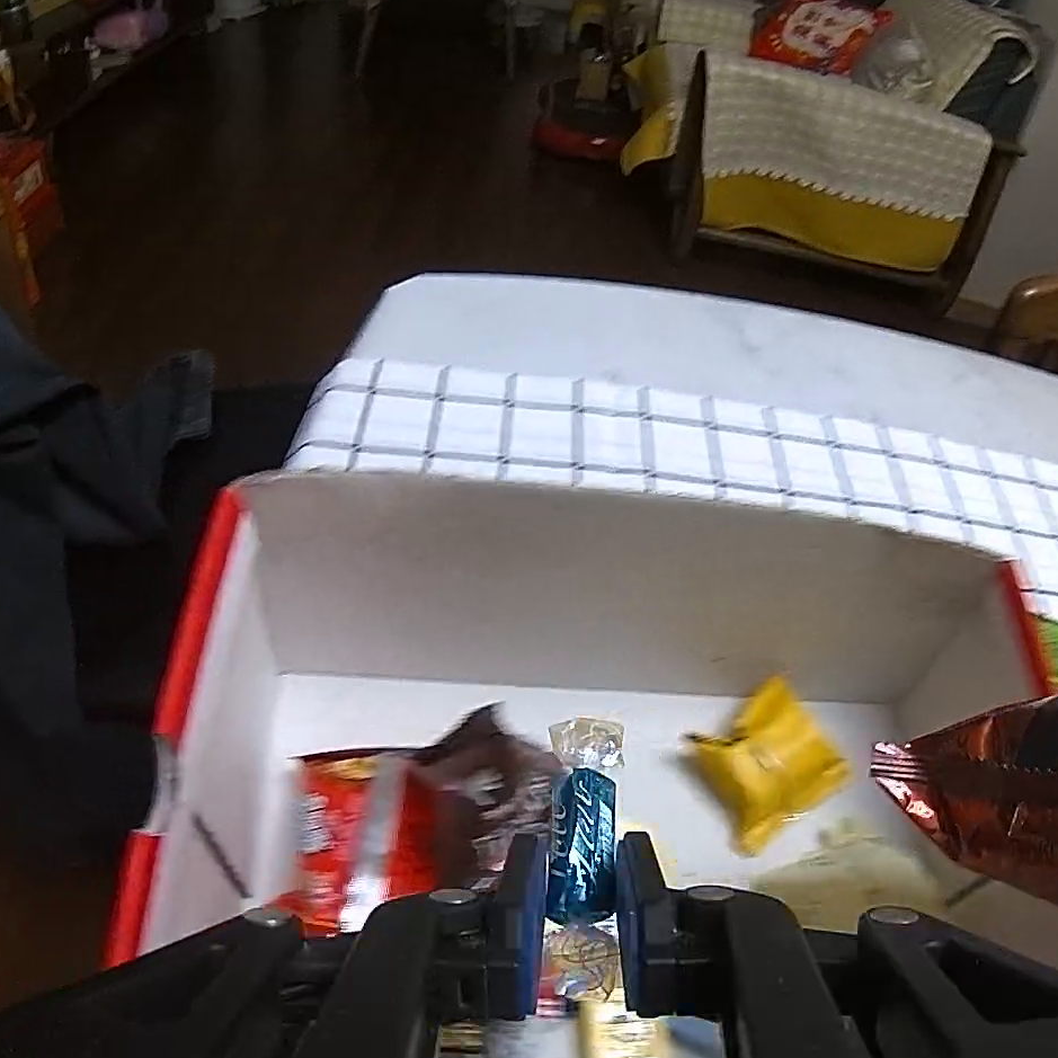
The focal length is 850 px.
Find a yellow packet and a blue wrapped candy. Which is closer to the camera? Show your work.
Yellow packet: at (768, 771), depth: about 31.8 cm
Blue wrapped candy: at (585, 850), depth: about 14.3 cm
Comparison: 14.3 < 31.8
Closer to the camera: blue wrapped candy
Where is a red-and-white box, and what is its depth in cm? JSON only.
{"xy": [588, 545], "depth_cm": 28.4}
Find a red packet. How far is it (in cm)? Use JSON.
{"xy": [350, 837], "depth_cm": 25.6}
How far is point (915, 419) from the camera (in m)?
0.504
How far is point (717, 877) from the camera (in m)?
0.311
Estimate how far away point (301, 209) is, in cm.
190.4
